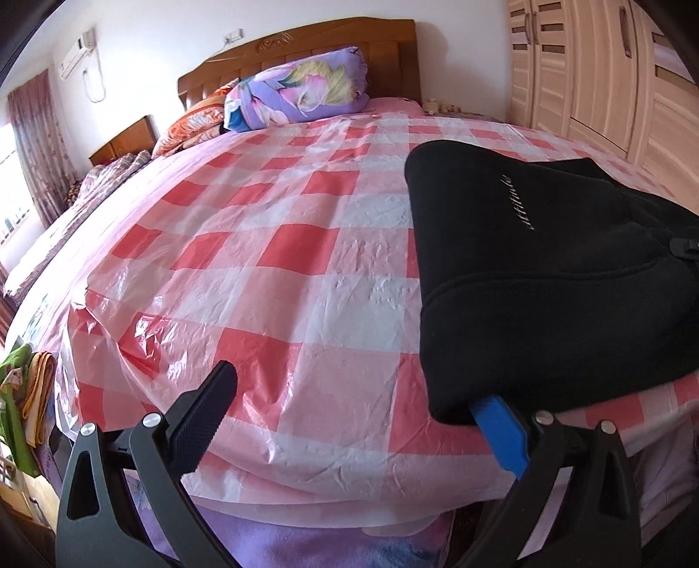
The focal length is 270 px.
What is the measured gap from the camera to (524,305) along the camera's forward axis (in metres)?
0.094

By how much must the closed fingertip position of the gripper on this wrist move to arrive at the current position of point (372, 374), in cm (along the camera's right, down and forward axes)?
(1.3, 1.2, 1.0)

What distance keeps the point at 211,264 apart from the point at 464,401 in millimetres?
222

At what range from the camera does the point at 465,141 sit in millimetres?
352

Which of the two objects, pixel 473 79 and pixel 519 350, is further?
pixel 473 79

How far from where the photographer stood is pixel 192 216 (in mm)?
289

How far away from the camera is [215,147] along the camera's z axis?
938 mm

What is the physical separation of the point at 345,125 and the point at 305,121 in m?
0.726

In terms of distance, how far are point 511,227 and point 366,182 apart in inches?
7.10

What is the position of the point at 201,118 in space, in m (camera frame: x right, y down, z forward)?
(-0.824, -0.954, 1.126)

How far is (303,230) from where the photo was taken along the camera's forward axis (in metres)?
0.233

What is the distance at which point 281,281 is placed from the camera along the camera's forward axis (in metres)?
0.193

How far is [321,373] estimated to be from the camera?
0.145 m

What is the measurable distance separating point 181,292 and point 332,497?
0.194 m

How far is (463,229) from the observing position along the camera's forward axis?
13.8 centimetres

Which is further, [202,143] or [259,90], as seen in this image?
[202,143]

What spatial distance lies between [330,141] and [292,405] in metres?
0.430

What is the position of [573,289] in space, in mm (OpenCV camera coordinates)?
(105, 1, 93)

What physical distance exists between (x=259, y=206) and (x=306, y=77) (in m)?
1.049

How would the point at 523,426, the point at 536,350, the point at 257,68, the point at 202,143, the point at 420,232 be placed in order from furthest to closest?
the point at 257,68, the point at 202,143, the point at 420,232, the point at 536,350, the point at 523,426

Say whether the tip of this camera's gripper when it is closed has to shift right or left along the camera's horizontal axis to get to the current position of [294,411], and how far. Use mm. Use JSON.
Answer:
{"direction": "left", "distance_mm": 28}

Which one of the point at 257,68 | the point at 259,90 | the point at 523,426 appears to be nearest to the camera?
the point at 523,426

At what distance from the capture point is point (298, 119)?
101.7 cm

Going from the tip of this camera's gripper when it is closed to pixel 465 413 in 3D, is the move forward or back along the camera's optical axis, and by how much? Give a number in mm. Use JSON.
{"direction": "back", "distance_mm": 36}

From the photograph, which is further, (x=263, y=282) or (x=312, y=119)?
(x=312, y=119)

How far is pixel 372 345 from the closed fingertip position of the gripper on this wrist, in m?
0.027

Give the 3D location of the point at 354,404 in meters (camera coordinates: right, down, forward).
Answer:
(0.003, 0.060, 0.130)
